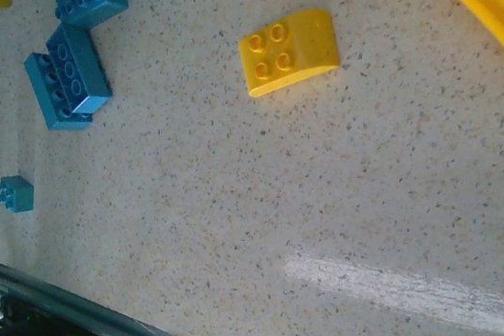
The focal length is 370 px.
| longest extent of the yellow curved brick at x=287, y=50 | 0.059 m |
